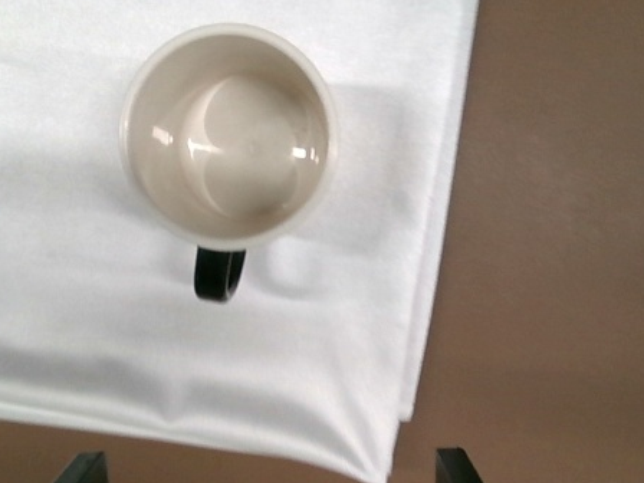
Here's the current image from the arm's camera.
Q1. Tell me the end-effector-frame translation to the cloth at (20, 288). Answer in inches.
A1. left 6.3 in / up 0.8 in / forward 6.7 in

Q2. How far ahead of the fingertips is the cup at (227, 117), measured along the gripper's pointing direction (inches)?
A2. 6.7 in

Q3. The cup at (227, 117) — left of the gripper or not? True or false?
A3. true

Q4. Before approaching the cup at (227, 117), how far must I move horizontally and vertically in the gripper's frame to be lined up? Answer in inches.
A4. left 1.4 in / up 4.7 in

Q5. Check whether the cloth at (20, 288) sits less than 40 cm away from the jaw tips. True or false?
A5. true

